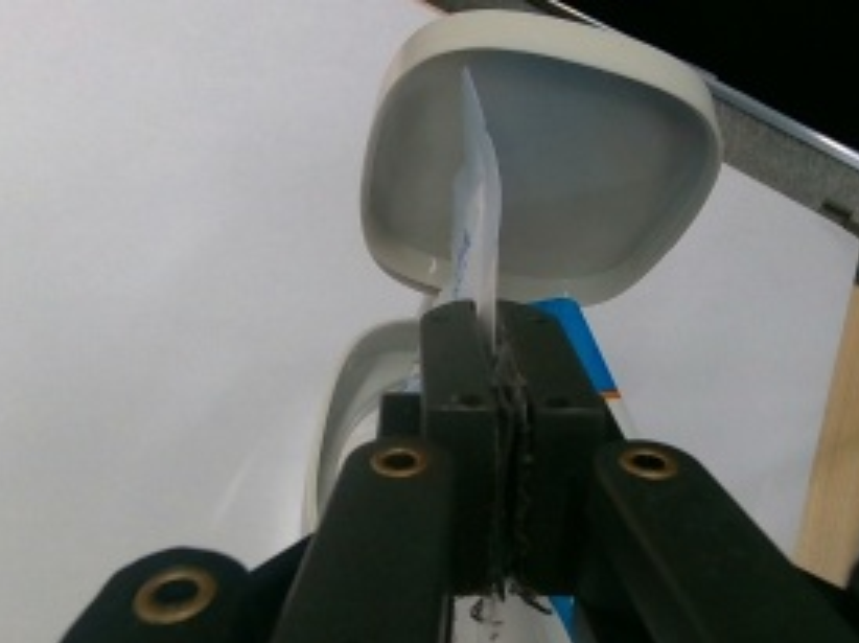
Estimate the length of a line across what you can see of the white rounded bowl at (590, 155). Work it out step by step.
Physical size: about 7.4 cm
Edges: (367, 144), (720, 171)
Apparent size = sqrt((720 - 367)^2 + (171 - 144)^2) = 354 px
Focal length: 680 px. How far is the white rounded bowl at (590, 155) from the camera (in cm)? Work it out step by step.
Depth = focal length * physical size / apparent size = 680 * 7.4 / 354 = 14.2 cm
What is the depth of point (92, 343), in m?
0.268
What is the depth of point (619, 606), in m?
0.077
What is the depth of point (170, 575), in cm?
6.4
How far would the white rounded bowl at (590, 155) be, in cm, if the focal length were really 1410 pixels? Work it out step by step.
Depth = focal length * physical size / apparent size = 1410 * 7.4 / 354 = 29.5 cm
